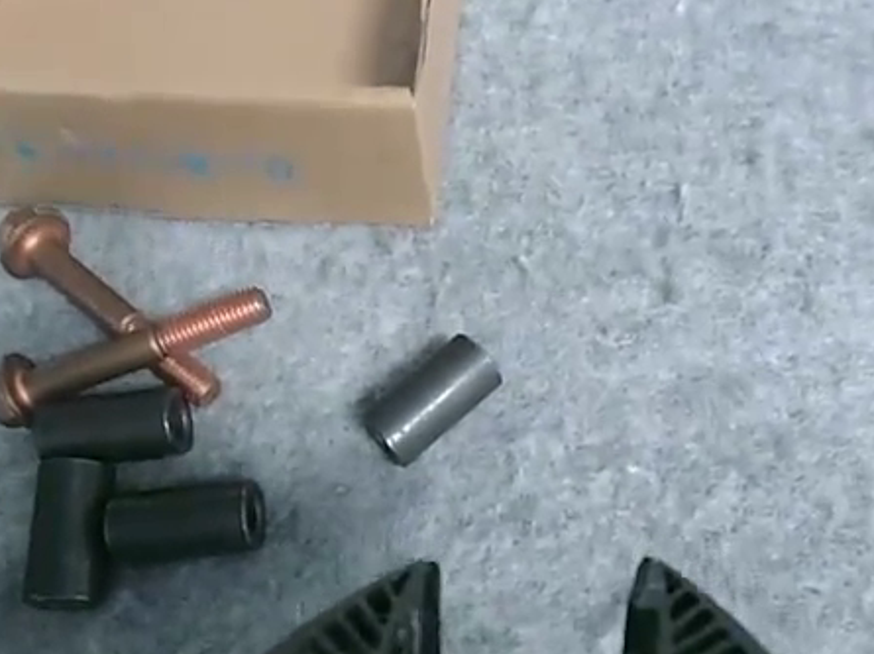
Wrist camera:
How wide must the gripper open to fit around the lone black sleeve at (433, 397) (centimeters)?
Probably around 1.7cm.
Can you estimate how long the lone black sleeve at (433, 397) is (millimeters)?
Somewhere around 36mm.
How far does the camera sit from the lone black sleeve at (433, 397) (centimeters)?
Roughly 21.9cm from the viewpoint.
